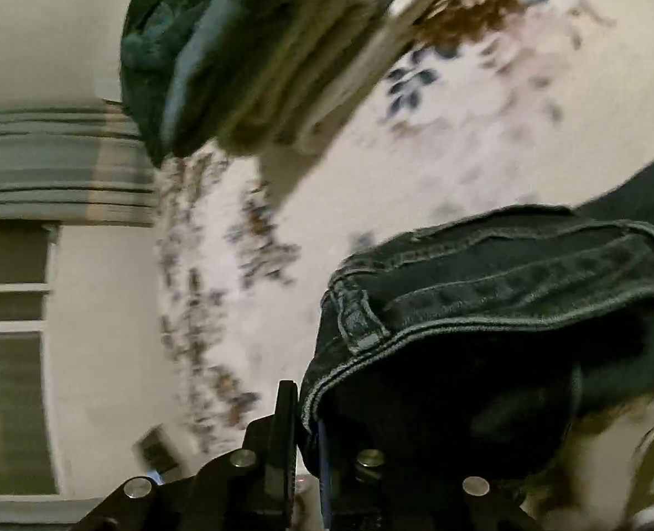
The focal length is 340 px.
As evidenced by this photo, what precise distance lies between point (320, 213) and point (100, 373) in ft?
4.609

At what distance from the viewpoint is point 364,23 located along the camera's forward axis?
0.302m

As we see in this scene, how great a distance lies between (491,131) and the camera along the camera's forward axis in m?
0.257

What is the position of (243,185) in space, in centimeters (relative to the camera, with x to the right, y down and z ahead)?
(-15.8, -15.6, 63.4)

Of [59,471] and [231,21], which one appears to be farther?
[59,471]

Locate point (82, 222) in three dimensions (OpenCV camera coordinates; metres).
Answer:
(-1.363, -0.278, 1.556)

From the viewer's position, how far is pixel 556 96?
204 mm

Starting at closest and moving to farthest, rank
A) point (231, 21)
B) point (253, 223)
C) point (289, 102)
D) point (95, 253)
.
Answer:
point (231, 21) → point (289, 102) → point (253, 223) → point (95, 253)

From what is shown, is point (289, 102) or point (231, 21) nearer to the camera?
point (231, 21)

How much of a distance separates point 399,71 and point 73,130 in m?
2.255

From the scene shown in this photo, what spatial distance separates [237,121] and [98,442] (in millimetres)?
1458

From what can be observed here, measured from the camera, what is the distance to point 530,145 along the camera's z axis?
0.231 metres

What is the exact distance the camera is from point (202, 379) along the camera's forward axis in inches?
32.25

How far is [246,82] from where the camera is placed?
32.7cm

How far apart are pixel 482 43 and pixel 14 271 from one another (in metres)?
2.058

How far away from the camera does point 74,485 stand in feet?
3.039

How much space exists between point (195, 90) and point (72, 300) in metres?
1.564

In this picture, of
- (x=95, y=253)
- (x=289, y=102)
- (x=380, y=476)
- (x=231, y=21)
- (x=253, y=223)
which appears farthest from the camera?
(x=95, y=253)

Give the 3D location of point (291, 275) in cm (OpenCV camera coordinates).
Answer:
(-5.1, 1.4, 49.9)

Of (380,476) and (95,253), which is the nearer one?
(380,476)

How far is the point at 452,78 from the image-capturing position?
0.278 meters

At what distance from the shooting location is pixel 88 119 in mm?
1706

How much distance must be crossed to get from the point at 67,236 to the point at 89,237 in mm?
138
